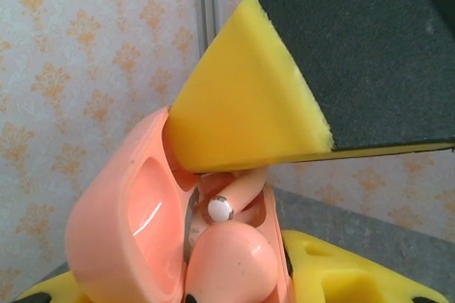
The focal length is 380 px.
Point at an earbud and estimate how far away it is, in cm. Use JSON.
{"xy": [232, 273], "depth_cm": 5.8}
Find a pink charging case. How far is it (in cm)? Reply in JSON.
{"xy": [125, 227], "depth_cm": 5.0}
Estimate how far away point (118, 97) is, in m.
0.637
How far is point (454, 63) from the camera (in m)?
0.067
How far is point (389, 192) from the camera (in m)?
0.691
